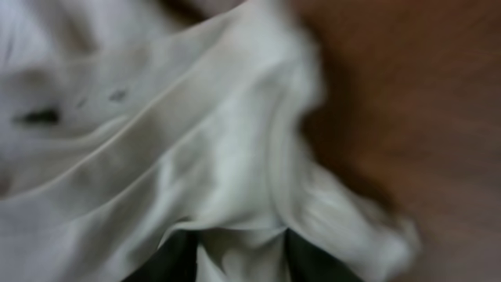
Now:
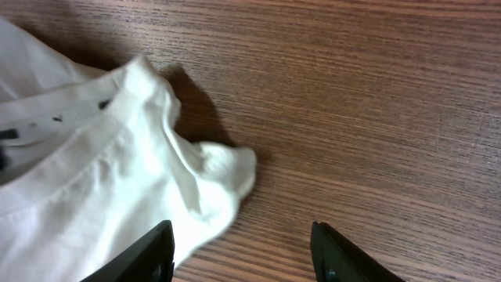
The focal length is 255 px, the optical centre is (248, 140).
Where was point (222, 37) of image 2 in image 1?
out of view
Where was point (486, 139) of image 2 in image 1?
out of view
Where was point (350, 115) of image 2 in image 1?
out of view
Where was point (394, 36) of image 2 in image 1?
out of view
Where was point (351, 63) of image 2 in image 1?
out of view
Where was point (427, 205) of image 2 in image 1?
out of view
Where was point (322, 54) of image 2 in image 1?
out of view
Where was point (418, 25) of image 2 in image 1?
out of view
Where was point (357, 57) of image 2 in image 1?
out of view
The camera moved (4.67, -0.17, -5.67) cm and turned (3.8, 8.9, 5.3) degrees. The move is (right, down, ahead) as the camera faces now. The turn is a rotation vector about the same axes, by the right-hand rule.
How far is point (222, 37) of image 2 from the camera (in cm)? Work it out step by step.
In image 1: out of view, so can't triangulate
Estimated depth ~ 13.3 cm
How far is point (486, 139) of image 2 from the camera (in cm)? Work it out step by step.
In image 1: out of view, so can't triangulate
Estimated depth ~ 11.5 cm
